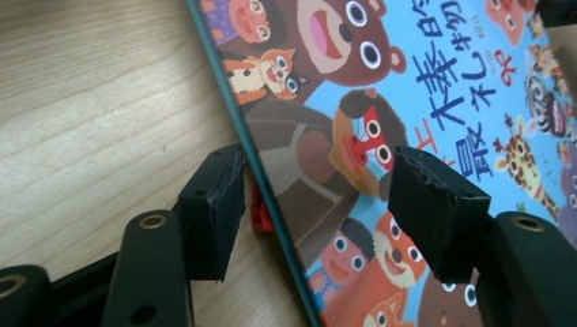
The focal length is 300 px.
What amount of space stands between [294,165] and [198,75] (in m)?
0.05

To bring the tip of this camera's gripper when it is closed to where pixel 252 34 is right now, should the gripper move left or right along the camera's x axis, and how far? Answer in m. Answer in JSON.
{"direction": "left", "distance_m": 0.022}

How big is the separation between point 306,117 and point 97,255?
0.243 ft

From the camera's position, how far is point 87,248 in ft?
0.28

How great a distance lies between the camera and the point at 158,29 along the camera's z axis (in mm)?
105

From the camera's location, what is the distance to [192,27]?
111 millimetres

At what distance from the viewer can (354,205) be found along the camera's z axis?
10.7 centimetres

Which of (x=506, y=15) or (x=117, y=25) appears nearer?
(x=117, y=25)

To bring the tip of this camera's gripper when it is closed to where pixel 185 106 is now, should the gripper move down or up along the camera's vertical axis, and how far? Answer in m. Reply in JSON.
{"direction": "up", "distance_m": 0.022}

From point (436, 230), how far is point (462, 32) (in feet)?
0.46

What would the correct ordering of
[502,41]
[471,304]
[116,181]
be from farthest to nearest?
1. [502,41]
2. [471,304]
3. [116,181]

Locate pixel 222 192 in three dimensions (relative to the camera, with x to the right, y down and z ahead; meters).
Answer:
(-0.016, 0.007, 0.072)

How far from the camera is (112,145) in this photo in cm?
9.2

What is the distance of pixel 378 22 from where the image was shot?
0.427 feet

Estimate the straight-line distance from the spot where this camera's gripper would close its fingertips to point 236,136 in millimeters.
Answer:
32

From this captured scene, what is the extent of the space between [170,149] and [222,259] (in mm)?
46

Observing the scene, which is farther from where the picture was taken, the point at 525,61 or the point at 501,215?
the point at 525,61

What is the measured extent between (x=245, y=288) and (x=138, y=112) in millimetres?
70

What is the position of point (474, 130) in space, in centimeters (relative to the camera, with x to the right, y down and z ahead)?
(9.6, -1.7, 15.1)

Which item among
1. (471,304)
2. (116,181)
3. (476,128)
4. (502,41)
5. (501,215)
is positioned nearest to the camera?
(501,215)

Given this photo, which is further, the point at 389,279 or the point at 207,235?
the point at 389,279

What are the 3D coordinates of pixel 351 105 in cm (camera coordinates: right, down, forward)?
(2.4, -2.2, 11.4)

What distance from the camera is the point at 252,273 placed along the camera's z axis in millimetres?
106

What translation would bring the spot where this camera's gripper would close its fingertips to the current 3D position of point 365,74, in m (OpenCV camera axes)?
(0.022, -0.038, 0.009)

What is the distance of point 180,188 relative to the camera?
99 mm

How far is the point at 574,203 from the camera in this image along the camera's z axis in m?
0.19

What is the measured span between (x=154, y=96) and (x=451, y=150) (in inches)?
5.06
